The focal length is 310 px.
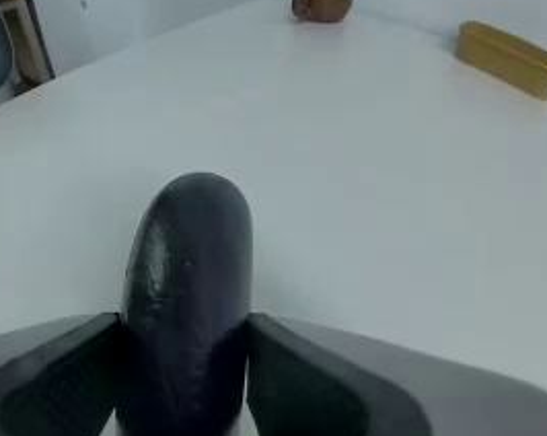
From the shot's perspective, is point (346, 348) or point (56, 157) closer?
point (346, 348)

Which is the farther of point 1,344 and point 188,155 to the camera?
point 188,155

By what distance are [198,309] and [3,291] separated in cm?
13.0

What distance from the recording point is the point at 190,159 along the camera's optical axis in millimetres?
223

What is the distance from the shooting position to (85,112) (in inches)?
9.85

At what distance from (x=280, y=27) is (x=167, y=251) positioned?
18.48 inches

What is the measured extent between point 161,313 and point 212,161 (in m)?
0.149

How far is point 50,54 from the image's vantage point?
0.911m

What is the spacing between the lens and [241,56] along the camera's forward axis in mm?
359

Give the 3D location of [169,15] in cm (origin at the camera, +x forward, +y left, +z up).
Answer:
(75.8, 28.2, 59.9)

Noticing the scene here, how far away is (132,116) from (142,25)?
840 mm

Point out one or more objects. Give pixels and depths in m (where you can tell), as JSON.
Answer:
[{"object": "white table", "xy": [406, 196], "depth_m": 0.227}, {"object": "flat wooden tray", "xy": [511, 58]}, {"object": "dark purple eggplant", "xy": [181, 340], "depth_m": 0.096}]

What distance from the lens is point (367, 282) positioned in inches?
7.04

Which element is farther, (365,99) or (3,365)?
(365,99)

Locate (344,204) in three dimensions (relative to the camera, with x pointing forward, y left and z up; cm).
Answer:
(21.4, -4.8, 0.8)

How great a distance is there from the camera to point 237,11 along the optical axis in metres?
0.504

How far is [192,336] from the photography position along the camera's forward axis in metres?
0.098

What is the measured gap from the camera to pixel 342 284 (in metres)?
0.176
